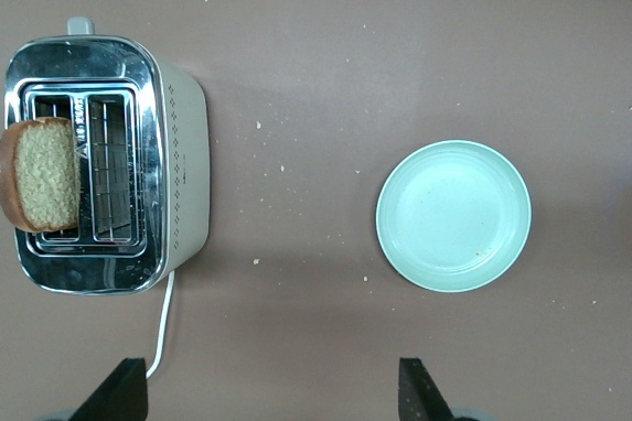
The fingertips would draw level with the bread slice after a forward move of 22.0 centimetres.
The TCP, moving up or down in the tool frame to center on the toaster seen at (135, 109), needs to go 13.0 centimetres up.
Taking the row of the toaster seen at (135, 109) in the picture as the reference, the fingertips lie below it.
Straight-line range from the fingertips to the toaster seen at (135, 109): 30.7 centimetres.
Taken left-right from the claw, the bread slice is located 22.5 centimetres to the left.
